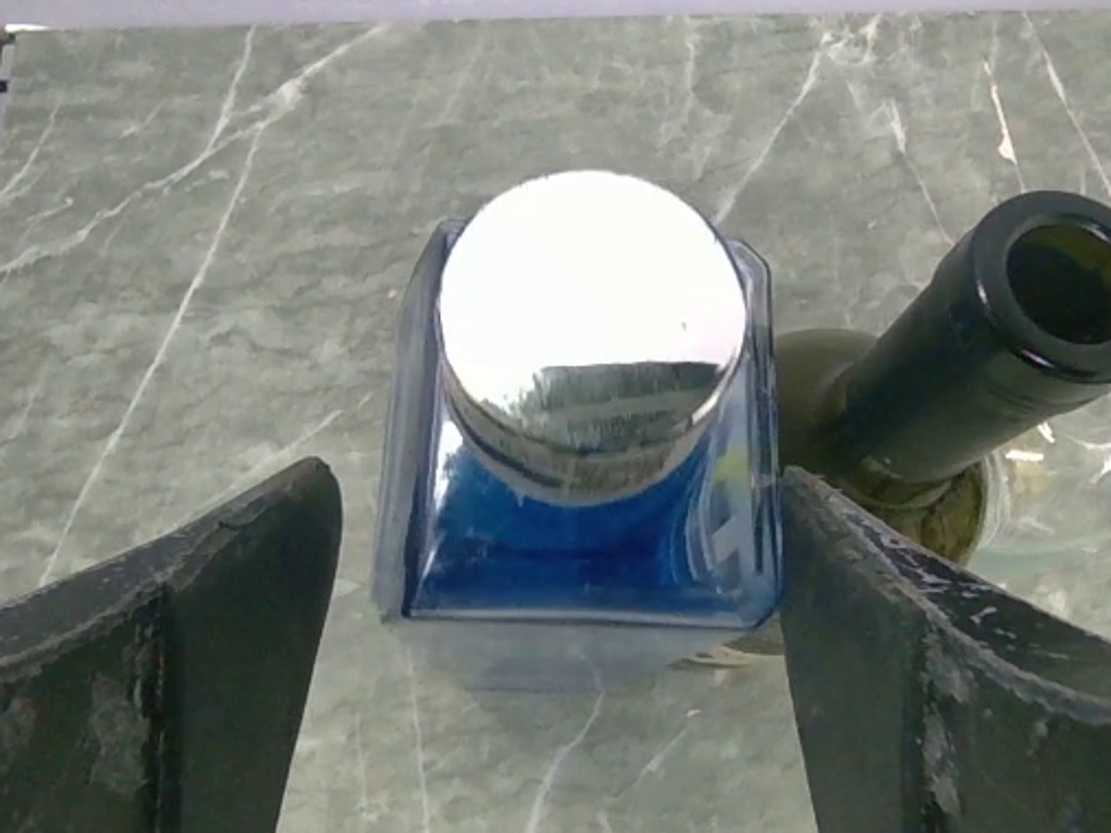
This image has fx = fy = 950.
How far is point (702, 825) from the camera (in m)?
0.367
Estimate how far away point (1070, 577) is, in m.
0.415
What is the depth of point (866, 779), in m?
0.098
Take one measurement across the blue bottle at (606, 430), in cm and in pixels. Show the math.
Real span: about 5.6 cm
Edge pixels: (388, 430), (774, 430)
Span in the image = 774 - 388 = 386 px
